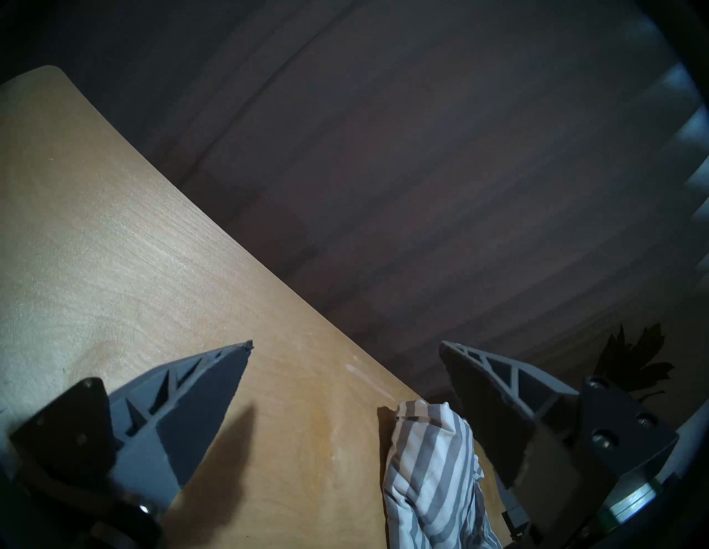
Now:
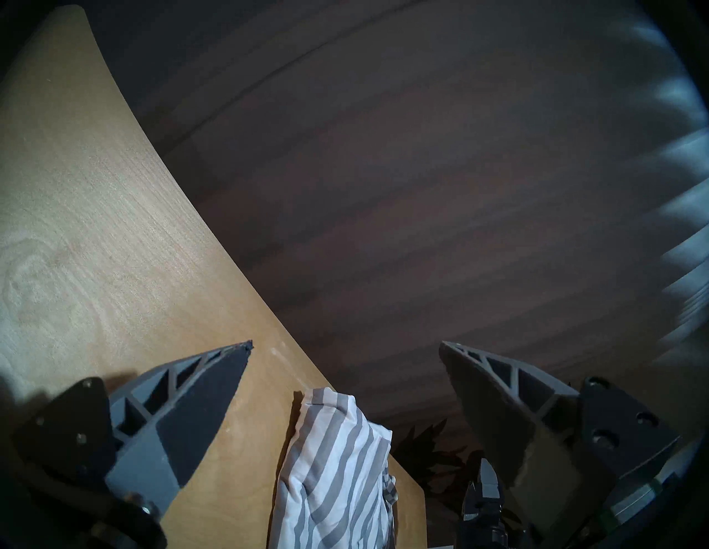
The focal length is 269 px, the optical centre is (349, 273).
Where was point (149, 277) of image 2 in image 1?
[230, 336]
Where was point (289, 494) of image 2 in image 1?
[397, 504]
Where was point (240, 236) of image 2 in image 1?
[274, 248]
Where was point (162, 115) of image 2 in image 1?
[170, 147]
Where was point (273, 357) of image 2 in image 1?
[351, 374]
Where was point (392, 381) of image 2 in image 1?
hidden
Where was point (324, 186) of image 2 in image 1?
[346, 182]
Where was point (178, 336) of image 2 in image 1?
[271, 385]
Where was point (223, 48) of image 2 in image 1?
[215, 66]
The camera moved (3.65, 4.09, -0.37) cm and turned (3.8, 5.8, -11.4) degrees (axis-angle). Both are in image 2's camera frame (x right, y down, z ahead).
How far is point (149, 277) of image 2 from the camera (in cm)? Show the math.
Match in image 1: (230, 336)
Lens distortion: too large to triangulate
Estimated depth ≈ 20.9 cm
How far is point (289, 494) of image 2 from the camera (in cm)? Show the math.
Match in image 1: (397, 504)
Lens distortion: too large to triangulate
Estimated depth ≈ 24.3 cm
